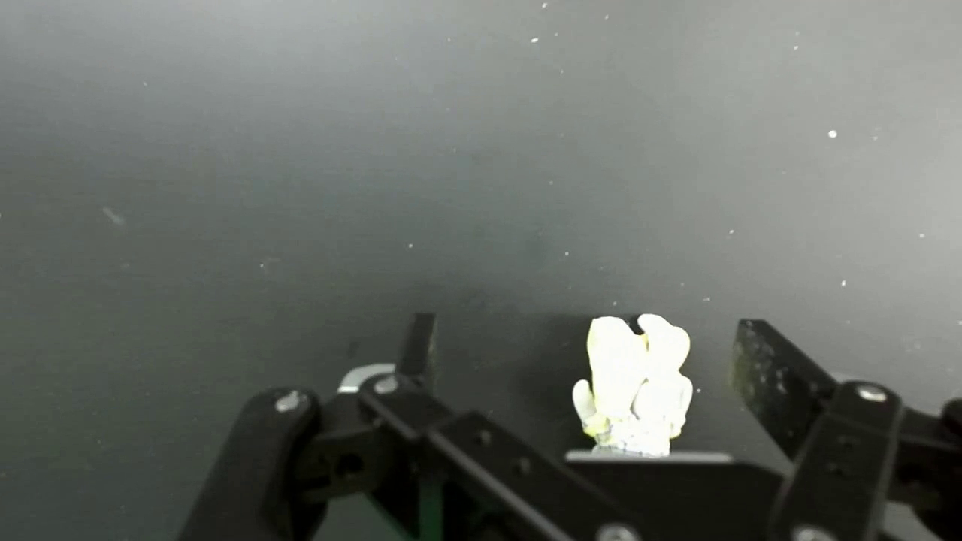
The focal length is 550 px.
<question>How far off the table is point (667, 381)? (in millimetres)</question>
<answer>~23 millimetres</answer>
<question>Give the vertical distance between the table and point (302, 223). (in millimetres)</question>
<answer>~0 millimetres</answer>
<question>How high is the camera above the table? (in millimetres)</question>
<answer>~230 millimetres</answer>
